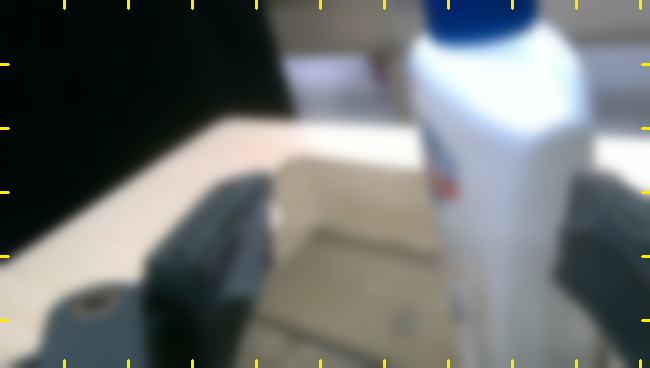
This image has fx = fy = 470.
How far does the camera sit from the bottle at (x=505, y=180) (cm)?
Approximately 13.4 cm
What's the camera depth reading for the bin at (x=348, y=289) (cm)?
Approximately 36.8 cm
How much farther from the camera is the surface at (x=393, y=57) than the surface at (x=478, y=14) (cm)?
Approximately 165.7 cm
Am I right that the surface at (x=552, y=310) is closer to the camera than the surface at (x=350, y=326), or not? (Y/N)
Y
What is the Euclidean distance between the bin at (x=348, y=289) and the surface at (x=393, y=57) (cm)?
Approximately 155.6 cm
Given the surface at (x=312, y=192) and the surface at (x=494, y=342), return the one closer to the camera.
The surface at (x=494, y=342)
